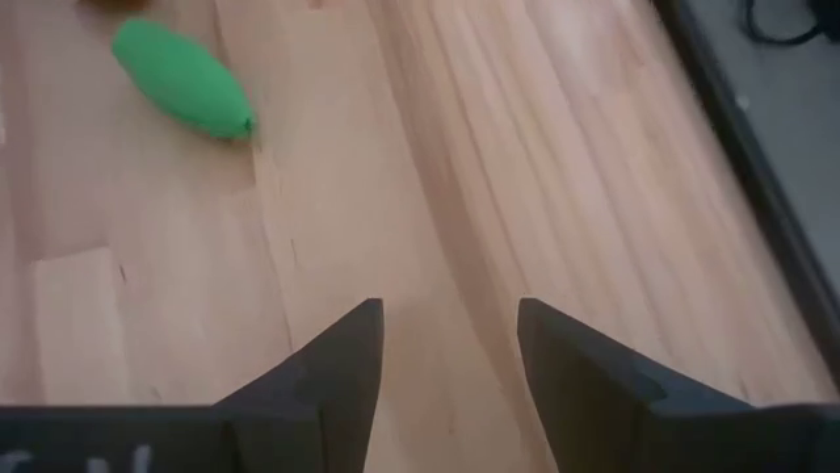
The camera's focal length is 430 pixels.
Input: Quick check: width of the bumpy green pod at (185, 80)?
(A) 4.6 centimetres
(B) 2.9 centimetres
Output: A
